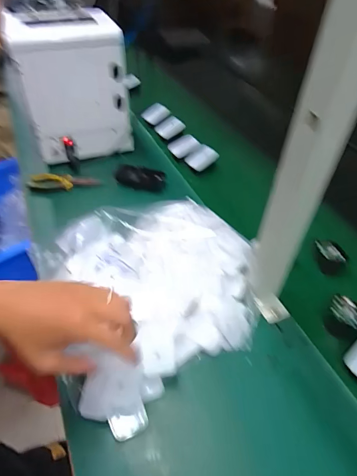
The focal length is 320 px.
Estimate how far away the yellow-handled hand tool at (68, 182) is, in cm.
72.0
